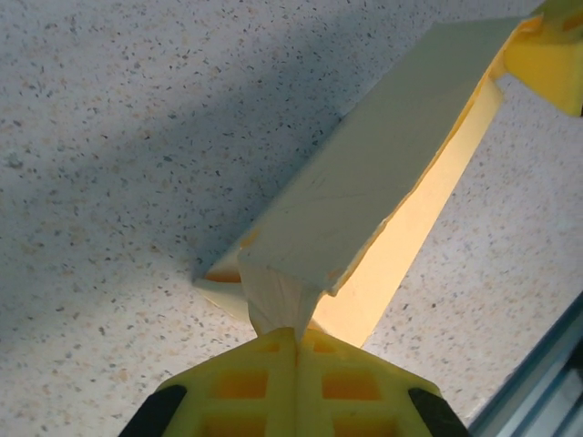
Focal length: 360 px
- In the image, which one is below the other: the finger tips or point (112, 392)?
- point (112, 392)
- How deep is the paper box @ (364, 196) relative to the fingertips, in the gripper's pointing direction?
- about 2.8 cm
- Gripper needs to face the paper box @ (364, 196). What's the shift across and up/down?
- right: 2.0 cm and up: 3.1 cm
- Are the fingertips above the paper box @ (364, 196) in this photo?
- no
